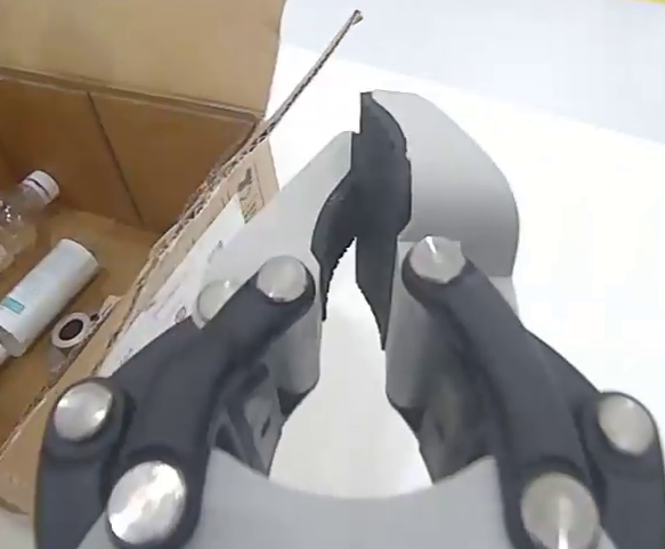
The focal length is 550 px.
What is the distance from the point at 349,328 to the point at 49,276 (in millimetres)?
229

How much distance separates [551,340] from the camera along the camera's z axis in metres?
0.428

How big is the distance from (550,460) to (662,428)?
38.4 centimetres

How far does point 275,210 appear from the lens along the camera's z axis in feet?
0.351

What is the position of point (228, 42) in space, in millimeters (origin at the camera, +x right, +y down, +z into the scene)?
(-75, -153, 351)

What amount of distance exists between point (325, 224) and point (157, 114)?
31.7 centimetres

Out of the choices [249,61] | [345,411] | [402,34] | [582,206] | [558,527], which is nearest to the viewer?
[558,527]

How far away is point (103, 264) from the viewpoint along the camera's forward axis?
46.8 cm

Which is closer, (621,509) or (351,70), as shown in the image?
(621,509)

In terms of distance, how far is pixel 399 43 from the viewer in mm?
1726

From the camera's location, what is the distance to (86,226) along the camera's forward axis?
49.4cm

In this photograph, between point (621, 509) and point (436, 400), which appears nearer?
point (621, 509)

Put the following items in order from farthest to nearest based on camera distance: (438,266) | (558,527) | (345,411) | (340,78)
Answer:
(340,78) > (345,411) > (438,266) > (558,527)

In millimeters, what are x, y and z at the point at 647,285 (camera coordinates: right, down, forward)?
(253, 14, 445)

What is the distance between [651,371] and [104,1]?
0.488 meters

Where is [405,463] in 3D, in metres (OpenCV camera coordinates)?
(0.045, 0.122, 0.390)

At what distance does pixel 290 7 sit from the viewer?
194.8 centimetres

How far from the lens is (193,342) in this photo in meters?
0.083

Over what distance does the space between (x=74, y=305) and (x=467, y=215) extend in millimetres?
426

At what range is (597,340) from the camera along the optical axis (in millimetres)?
425

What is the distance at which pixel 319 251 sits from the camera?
0.104 meters

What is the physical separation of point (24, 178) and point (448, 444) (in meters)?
0.517
